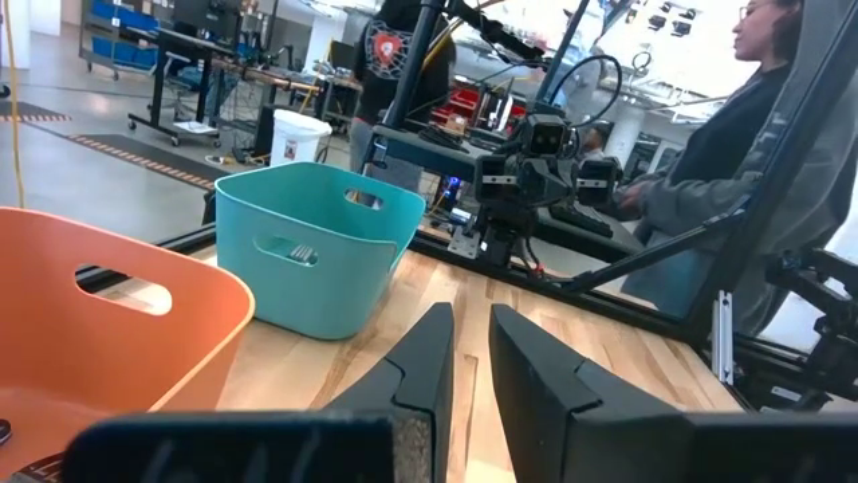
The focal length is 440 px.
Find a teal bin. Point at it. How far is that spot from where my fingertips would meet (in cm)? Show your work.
Where the fingertips would meet: at (473, 322), depth ~ 11.0 cm
Teal bin: at (311, 246), depth ~ 37.7 cm
Ahead = object depth - fingertip depth = 37.7 - 11.0 = 26.7 cm
Right of the fingertips ~ -11.5 cm
Down from the fingertips ~ -1.9 cm
Straight-line distance = sqrt(ahead**2 + right**2 + down**2) = sqrt(26.7**2 + (-11.5)**2 + (-1.9)**2) = 29.1 cm
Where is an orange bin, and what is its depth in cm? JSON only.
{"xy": [102, 360], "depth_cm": 27.2}
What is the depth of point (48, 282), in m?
0.27
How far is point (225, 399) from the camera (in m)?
0.32
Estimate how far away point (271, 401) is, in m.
0.33
